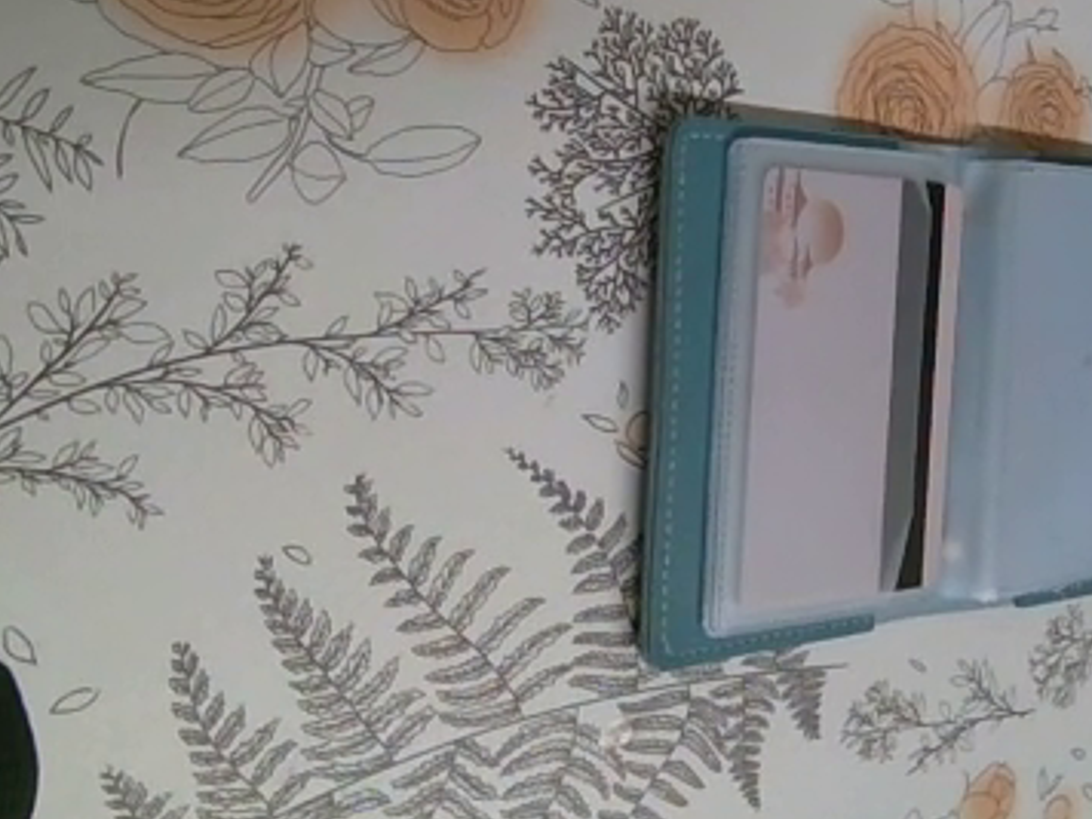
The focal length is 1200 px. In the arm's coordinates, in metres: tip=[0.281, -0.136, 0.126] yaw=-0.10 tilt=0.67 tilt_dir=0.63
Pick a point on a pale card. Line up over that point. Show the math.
Pale card: pixel (814, 381)
Where the gripper would land: (248, 480)
Error right in the image ≈ 0.109 m
Error up in the image ≈ 0.009 m
Image right, in the arm's axes = (cos(yaw), sin(yaw)) = (cos(-0.10), sin(-0.10)) = (0.995, -0.100)
Image up, in the arm's axes = (-sin(yaw), cos(yaw)) = (0.100, 0.995)
Move = error right · image right + error up · image up = 0.109 · (0.995, -0.100) + 0.009 · (0.100, 0.995) = (0.109, -0.002) m
Goal = tip + move = (0.281, -0.136) + (0.109, -0.002) = (0.390, -0.138) m
Length of the move = √(0.109² + (-0.002)²) = 0.109 m
Lined up before moving (within 0.02 m)? 0.109 ≥ 0.02, so no
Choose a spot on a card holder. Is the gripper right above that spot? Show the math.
Card holder: pixel (918, 391)
Where the gripper would land: (248, 480)
Error right in the image ≈ 0.136 m
Error up in the image ≈ 0.005 m
Image right, in the arm's axes = (cos(yaw), sin(yaw)) = (cos(-0.10), sin(-0.10)) = (0.995, -0.100)
Image up, in the arm's axes = (-sin(yaw), cos(yaw)) = (0.100, 0.995)
Move = error right · image right + error up · image up = 0.136 · (0.995, -0.100) + 0.005 · (0.100, 0.995) = (0.136, -0.009) m
Goal = tip + move = (0.281, -0.136) + (0.136, -0.009) = (0.417, -0.145) m
Length of the move = √(0.136² + (-0.009)²) = 0.136 m
Lined up (within 0.02 m)? 0.136 ≥ 0.02, so no
